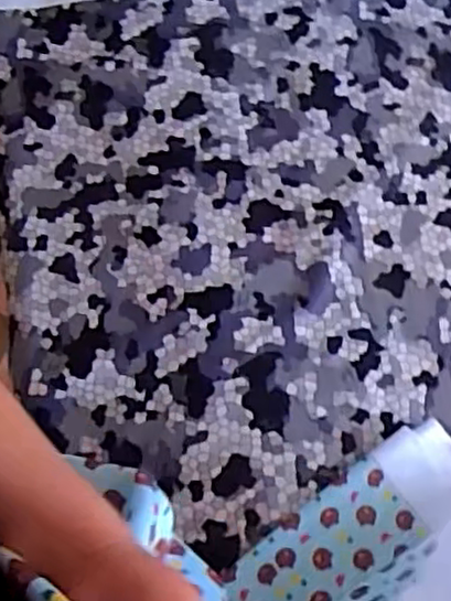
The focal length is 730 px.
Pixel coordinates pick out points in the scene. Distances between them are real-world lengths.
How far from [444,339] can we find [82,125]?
53.4cm

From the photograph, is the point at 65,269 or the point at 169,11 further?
the point at 169,11

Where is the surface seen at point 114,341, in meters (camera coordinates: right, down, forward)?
(-0.131, 0.048, 0.857)

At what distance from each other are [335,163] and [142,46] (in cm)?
31.1

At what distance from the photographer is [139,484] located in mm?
516

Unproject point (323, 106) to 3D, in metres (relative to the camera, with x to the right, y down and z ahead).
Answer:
(0.131, -0.260, 0.983)

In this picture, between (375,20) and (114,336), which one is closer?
(114,336)

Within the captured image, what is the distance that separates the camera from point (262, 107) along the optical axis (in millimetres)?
975

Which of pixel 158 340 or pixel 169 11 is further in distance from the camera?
pixel 169 11

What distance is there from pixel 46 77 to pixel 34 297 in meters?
0.318

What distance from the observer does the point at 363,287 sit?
0.898m

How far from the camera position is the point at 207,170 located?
0.935 metres

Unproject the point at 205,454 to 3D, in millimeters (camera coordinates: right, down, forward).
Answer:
(-22, 168, 805)

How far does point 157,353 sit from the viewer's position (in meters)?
0.849

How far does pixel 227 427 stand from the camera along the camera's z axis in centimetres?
81.8

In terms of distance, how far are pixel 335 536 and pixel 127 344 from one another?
12.19 inches

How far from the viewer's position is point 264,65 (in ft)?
3.281

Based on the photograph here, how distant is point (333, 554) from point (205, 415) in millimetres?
195

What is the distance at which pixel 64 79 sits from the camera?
97.5cm

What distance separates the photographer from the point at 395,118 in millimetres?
991

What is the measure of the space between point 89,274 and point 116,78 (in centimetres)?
28.5
